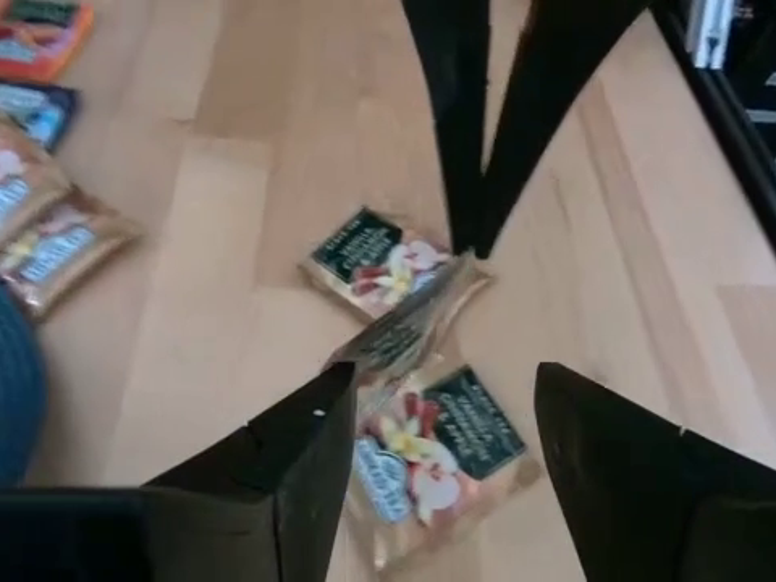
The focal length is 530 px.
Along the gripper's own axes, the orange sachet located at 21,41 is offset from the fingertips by 9.5 inches to the left, 3.7 inches up and 9.8 inches forward.
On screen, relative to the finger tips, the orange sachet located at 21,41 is higher.
